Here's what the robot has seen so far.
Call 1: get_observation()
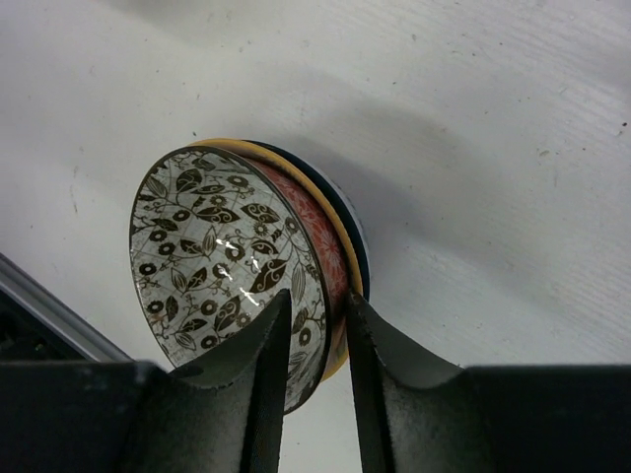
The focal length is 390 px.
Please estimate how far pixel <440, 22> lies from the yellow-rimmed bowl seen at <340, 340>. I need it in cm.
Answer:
Approximately 14.2 cm
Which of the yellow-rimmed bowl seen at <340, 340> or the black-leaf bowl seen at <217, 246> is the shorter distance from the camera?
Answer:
The yellow-rimmed bowl
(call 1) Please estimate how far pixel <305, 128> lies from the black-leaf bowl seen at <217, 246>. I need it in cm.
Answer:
Approximately 8.0 cm
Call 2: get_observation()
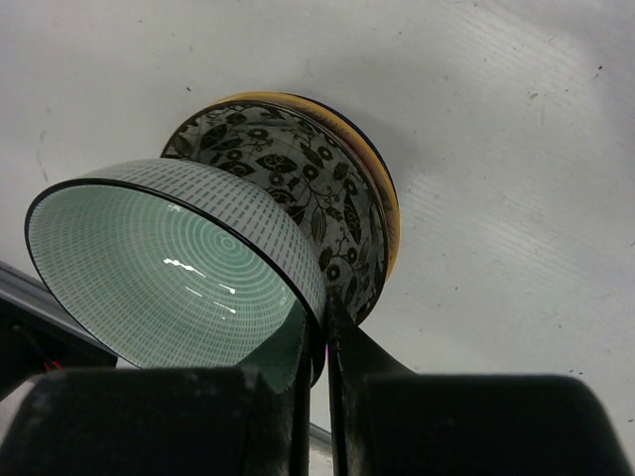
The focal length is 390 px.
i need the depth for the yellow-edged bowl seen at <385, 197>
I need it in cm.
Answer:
Approximately 16.6 cm
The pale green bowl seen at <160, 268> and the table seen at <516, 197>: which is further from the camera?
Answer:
The table
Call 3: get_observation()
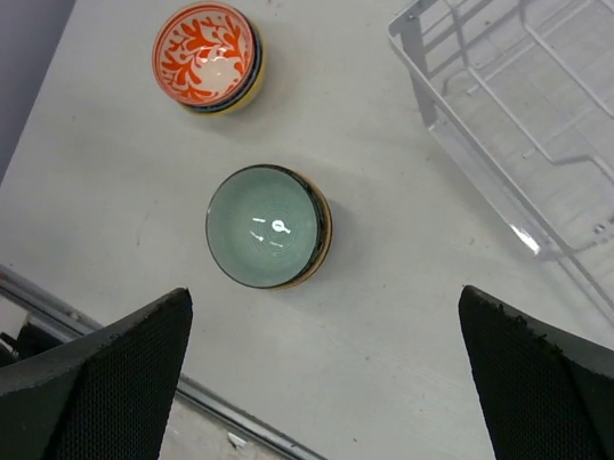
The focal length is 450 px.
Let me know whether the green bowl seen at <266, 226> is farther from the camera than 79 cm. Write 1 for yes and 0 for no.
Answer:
0
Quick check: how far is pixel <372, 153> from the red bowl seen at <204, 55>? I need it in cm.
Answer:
Approximately 22.9 cm
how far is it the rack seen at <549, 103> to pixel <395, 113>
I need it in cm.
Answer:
Approximately 15.5 cm
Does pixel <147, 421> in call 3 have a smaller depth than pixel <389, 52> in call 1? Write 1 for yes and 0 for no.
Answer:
1
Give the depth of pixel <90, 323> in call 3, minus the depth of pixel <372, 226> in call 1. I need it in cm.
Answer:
37.7 cm
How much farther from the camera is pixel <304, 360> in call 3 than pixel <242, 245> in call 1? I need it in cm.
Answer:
27.9 cm
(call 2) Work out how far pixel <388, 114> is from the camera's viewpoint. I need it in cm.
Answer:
Approximately 21.4 cm
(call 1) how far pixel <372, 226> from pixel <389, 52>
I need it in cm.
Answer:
Approximately 8.6 cm
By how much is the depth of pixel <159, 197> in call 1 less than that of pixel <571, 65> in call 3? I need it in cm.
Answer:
25.3 cm
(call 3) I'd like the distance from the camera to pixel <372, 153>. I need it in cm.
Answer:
Approximately 49.1 cm
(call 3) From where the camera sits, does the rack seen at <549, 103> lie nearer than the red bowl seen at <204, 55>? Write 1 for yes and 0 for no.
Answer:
1
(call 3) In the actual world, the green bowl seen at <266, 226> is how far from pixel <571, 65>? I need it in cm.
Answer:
Approximately 34.3 cm
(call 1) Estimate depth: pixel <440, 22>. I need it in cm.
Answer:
Approximately 16.7 cm
